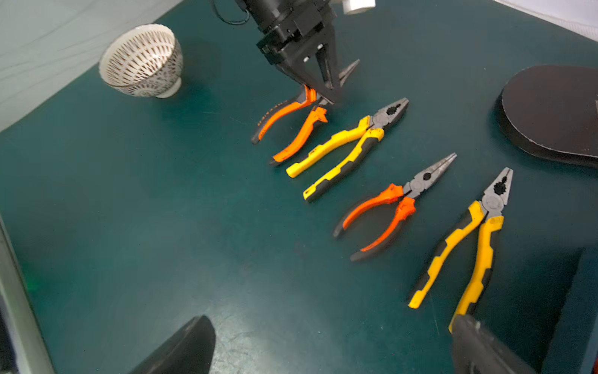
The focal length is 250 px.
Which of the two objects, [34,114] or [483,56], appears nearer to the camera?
[483,56]

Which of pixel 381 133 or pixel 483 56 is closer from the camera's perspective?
pixel 381 133

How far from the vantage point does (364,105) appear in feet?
1.176

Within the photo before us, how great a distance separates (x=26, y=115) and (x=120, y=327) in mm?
429

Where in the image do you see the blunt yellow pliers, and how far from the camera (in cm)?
(331, 144), 33.0 cm

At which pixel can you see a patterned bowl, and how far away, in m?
(142, 61), 0.449 m

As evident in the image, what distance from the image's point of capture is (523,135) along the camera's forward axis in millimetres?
270

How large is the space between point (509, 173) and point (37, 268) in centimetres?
58.4

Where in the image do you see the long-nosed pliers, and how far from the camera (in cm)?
(406, 209), 27.0 cm

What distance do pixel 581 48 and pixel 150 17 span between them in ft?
2.489

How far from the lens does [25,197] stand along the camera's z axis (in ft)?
1.358

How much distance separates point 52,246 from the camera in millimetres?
366

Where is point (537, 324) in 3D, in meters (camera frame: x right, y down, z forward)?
(0.224, 0.120, 0.213)

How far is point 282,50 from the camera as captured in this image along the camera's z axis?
27.0 centimetres

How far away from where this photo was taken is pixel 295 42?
266 mm

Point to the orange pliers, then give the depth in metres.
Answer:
(308, 133), 0.345 metres

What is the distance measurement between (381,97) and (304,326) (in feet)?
0.970

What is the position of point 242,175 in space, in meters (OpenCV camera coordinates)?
(-0.074, -0.014, 0.350)

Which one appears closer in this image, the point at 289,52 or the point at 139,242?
the point at 289,52

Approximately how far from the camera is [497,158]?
286mm

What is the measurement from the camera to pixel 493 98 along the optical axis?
0.320 metres
